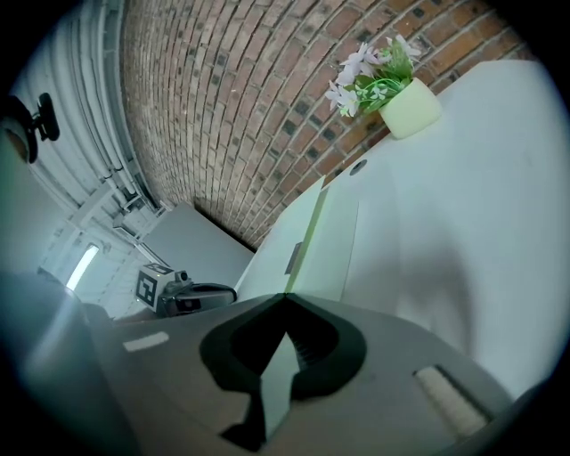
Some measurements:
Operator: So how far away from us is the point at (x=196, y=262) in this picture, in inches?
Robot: 35.5 inches.
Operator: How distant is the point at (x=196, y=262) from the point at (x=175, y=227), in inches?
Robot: 13.1 inches.
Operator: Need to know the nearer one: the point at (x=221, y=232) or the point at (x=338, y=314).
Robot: The point at (x=338, y=314).
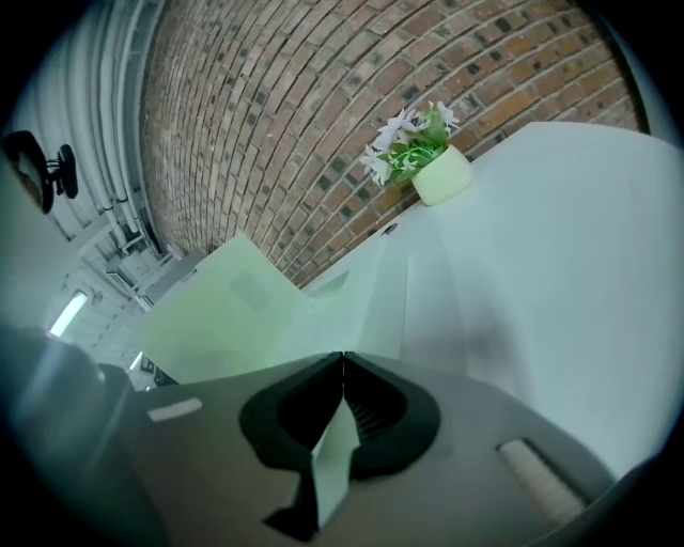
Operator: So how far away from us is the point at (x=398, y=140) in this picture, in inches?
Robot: 10.0 inches.
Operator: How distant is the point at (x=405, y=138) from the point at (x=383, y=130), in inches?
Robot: 1.8 inches.
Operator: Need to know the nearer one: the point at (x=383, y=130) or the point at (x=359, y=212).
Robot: The point at (x=383, y=130).
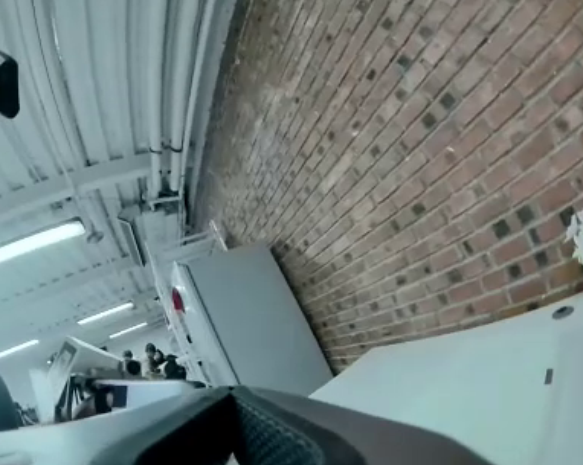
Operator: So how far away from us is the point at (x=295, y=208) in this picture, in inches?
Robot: 47.7 inches.
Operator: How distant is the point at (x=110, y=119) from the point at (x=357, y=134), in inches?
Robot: 72.0 inches.
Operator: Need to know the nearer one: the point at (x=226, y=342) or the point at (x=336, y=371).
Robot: The point at (x=226, y=342).
